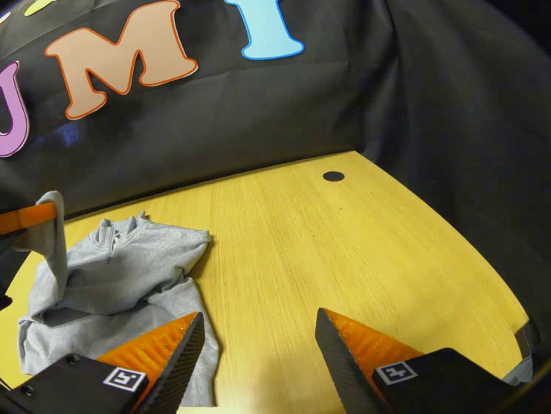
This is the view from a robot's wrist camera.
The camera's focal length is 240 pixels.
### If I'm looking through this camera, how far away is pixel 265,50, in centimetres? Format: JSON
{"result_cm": 48.8}

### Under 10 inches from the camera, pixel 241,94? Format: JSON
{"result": false}

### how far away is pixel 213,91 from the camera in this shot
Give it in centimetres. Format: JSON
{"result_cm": 51.9}

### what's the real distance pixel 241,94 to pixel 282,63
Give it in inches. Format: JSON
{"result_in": 5.8}

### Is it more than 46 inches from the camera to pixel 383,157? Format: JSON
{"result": false}

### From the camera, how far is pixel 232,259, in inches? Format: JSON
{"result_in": 15.4}

